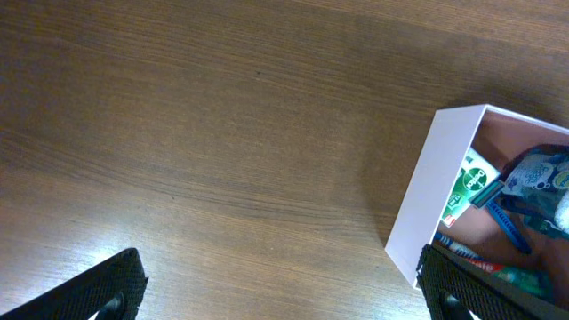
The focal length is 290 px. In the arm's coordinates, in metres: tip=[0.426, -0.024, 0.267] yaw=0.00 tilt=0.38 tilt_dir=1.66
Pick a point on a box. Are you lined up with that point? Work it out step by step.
Box: at (507, 128)
Going straight down, the gripper lands at: (293, 170)
Offset right in the image ≈ 0.261 m
Offset up in the image ≈ 0.056 m
Image right, in the arm's axes = (cos(yaw), sin(yaw)) = (cos(0.00), sin(0.00)) = (1.000, 0.000)
Image up, in the arm's axes = (-sin(yaw), cos(yaw)) = (0.000, 1.000)
Move = offset right × image right + offset up × image up = 0.261 × (1.000, 0.000) + 0.056 × (0.000, 1.000) = (0.261, 0.056) m
Goal = tip + move = (0.426, -0.024) + (0.261, 0.056) = (0.687, 0.032) m
Distance to move = √(0.261² + 0.056²) = 0.267 m
Lined up (within 0.02 m)? 0.267 ≥ 0.02, so no
